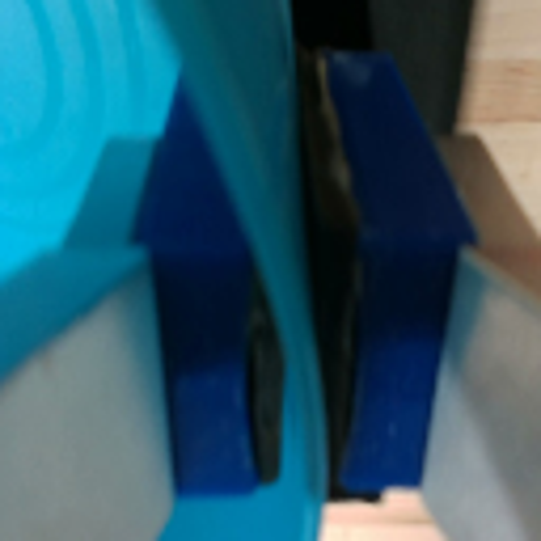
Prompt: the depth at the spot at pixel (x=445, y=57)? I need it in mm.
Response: 374 millimetres

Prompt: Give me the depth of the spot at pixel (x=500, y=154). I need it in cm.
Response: 40.2 centimetres

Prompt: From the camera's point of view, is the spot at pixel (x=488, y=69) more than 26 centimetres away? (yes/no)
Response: Yes

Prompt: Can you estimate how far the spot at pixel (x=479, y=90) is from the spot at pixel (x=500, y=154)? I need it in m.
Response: 0.043 metres

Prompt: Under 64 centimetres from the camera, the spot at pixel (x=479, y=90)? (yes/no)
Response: Yes

